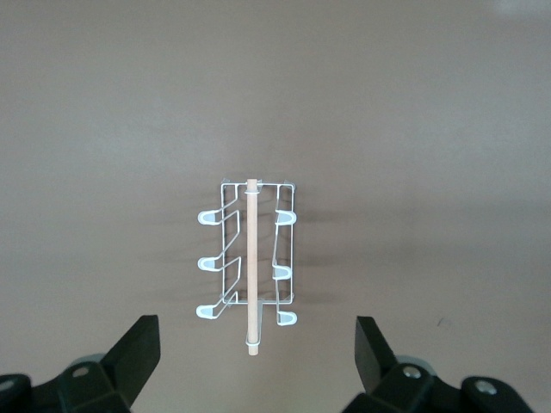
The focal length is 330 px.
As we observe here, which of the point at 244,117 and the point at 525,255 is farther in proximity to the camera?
the point at 525,255

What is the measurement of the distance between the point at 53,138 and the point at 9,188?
0.127m

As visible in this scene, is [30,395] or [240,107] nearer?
[30,395]

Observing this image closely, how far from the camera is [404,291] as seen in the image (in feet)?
2.125

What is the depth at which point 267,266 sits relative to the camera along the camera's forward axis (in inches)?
25.09

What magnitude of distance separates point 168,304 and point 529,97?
2.548ft

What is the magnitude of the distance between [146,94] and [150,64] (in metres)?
0.051

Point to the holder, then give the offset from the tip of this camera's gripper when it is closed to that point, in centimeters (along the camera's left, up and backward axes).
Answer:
(249, 258), offset (2.9, -0.3, -28.9)

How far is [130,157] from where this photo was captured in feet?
2.000

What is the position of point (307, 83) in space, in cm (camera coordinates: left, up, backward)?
(-5.3, 22.6, -59.6)

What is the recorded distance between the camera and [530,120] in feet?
1.998

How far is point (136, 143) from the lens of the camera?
0.607 meters

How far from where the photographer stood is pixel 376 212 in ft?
2.058

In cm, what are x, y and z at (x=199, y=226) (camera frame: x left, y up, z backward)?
(14.8, -3.1, -62.7)

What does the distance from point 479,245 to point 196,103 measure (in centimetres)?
59.5

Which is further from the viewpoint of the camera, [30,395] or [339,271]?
[339,271]

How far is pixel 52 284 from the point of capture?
638 mm

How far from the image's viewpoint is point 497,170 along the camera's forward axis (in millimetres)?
620
